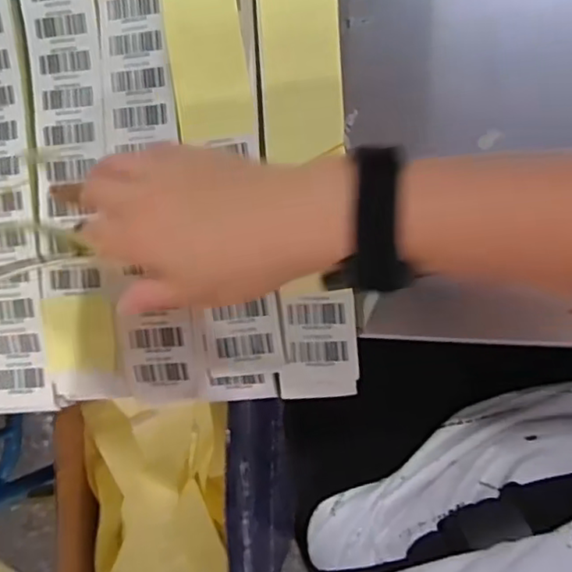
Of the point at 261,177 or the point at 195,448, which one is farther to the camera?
the point at 195,448

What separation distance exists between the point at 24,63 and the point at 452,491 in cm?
41.0

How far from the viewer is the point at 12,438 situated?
2.690ft

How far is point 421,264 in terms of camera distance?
0.268 meters

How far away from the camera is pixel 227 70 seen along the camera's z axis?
1.265ft

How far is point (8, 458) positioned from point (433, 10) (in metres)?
0.753

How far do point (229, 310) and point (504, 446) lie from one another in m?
0.195

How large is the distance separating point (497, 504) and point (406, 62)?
284mm

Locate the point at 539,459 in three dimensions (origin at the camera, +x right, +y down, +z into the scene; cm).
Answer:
(15.6, 10.4, 38.9)

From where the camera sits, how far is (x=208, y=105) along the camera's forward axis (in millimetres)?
390

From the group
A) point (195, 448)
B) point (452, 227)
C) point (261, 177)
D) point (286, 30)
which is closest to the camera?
point (452, 227)

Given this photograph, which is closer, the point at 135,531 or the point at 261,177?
the point at 261,177

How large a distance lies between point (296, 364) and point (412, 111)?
191mm

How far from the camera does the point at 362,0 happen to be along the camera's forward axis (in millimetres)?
381

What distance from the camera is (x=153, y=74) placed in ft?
1.300

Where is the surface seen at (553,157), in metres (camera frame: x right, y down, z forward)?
(0.121, -0.058, 0.266)

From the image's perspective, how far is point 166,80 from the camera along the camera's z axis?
1.299 ft

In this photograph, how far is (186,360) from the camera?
423mm

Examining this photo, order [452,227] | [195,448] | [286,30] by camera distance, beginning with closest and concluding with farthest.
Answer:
[452,227]
[286,30]
[195,448]

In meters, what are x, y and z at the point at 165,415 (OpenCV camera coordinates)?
(-0.163, 0.171, 0.847)

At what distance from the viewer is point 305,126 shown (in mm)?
391

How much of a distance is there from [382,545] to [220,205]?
0.258 meters

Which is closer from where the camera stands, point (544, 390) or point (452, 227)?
point (452, 227)
